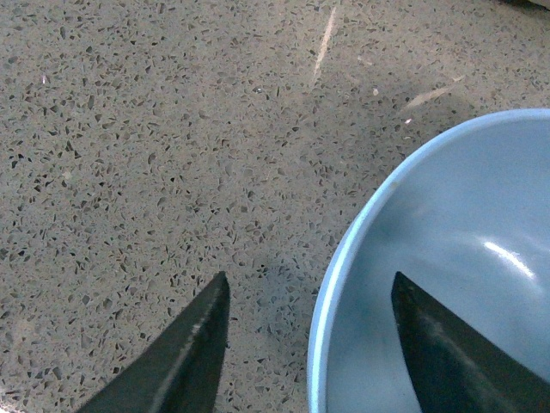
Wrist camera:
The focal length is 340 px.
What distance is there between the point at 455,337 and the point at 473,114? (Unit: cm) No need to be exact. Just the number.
12
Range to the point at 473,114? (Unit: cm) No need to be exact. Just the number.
15
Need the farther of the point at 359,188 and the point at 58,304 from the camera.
point at 359,188
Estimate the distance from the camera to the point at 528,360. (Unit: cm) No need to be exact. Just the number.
13
